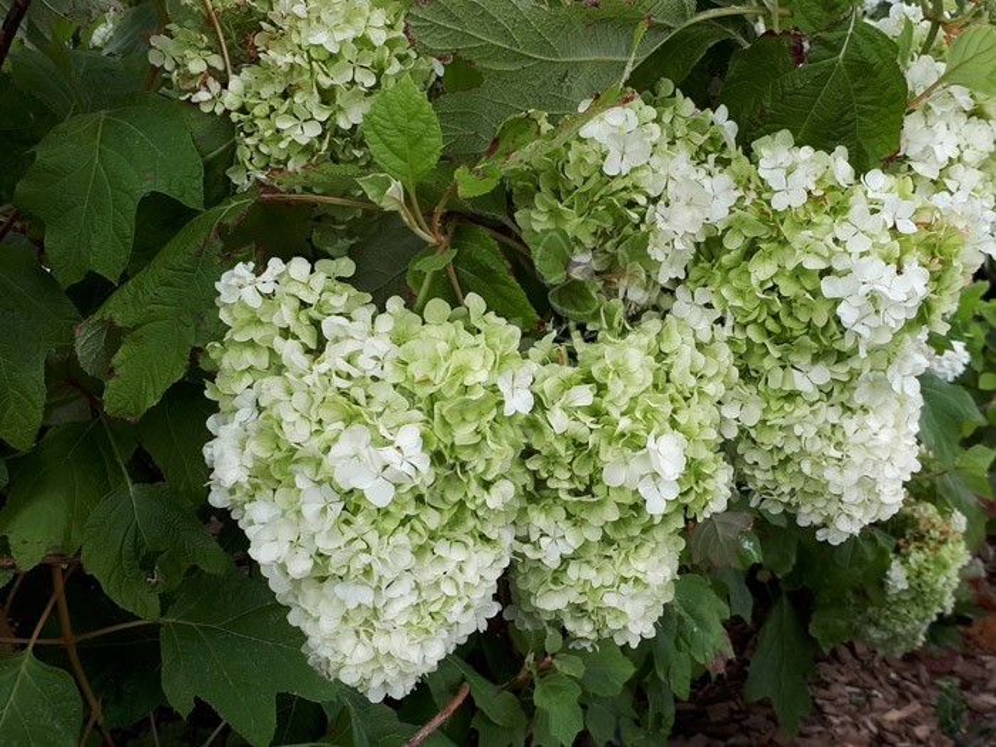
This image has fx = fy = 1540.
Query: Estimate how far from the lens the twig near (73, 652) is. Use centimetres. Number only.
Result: 103.0
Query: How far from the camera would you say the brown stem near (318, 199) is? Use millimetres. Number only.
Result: 792
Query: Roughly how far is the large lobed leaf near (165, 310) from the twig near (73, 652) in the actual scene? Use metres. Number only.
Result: 0.319
